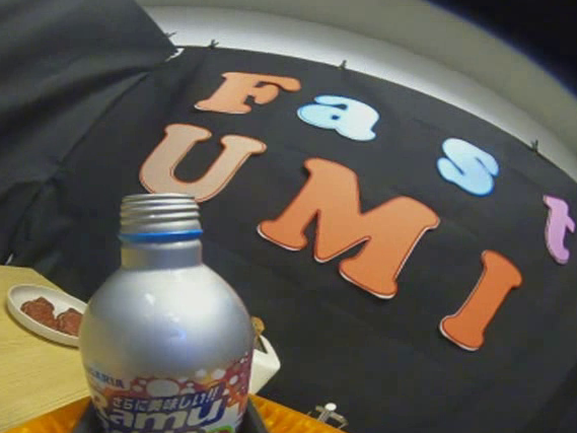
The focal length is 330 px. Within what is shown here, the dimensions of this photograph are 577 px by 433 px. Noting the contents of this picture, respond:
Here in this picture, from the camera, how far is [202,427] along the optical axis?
9.1 cm

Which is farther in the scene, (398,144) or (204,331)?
(398,144)

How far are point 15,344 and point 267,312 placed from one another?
59.6cm

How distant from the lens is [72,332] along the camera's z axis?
1.427 ft

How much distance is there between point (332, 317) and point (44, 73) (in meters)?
1.10

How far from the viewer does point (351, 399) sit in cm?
72.5

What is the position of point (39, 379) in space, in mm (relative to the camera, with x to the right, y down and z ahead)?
(-289, 220, 265)

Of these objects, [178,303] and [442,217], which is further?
[442,217]

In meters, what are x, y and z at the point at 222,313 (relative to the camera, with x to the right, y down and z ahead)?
(-0.021, 0.036, 0.102)

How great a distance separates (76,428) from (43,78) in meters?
1.02

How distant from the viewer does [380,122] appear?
38.95 inches

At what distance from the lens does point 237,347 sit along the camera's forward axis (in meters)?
0.10

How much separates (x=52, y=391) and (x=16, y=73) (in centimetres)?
90.9

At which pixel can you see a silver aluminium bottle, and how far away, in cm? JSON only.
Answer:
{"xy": [164, 335], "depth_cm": 8.6}

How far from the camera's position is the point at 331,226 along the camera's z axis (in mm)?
873

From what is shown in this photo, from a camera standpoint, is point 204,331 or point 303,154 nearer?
point 204,331

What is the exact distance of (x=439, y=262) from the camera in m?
0.84

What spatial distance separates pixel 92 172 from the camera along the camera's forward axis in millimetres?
922

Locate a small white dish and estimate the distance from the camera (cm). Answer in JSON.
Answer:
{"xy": [46, 313], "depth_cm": 43.5}
